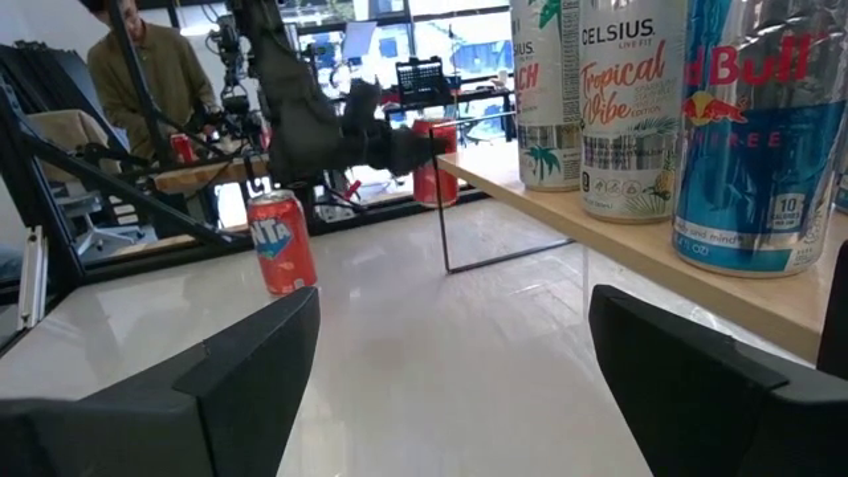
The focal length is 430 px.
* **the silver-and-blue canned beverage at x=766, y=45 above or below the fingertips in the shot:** above
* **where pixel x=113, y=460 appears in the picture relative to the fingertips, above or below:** below
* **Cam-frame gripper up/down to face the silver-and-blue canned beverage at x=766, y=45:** up
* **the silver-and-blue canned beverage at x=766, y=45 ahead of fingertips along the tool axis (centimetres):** 5.8
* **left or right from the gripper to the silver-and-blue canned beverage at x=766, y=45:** right
